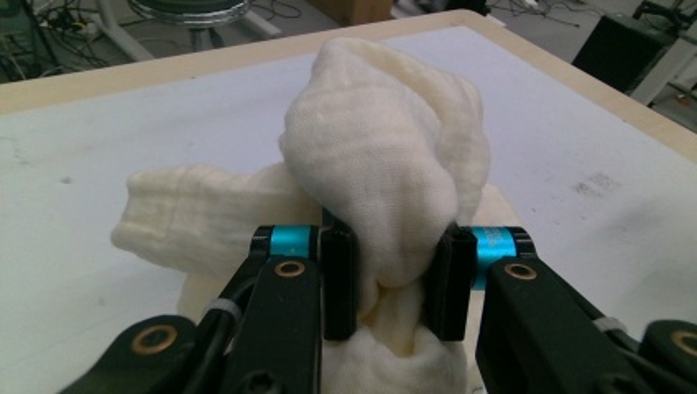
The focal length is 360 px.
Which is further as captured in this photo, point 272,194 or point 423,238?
point 272,194

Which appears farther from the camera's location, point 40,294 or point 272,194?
point 40,294

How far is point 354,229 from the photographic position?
8.8 cm

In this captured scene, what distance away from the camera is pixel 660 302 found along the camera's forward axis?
246 mm

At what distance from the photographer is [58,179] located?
24.2cm

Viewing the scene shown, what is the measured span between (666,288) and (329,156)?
0.30 metres

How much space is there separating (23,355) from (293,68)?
314 mm

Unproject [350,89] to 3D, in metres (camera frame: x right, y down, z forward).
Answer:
(0.001, -0.029, 0.097)

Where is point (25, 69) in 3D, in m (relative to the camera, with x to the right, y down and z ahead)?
(-1.097, -0.433, 1.203)

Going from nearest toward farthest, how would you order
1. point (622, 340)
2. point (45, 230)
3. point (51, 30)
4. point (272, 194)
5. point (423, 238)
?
point (622, 340)
point (423, 238)
point (272, 194)
point (45, 230)
point (51, 30)

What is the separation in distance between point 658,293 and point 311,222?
0.28 meters

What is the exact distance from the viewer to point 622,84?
1.56 meters

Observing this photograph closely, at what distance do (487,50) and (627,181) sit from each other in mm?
250

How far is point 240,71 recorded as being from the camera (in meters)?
0.36

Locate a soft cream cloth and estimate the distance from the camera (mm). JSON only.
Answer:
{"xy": [387, 155], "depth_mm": 88}

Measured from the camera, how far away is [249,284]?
2.97 inches

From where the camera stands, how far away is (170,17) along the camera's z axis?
92.8cm

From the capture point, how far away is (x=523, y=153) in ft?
1.11
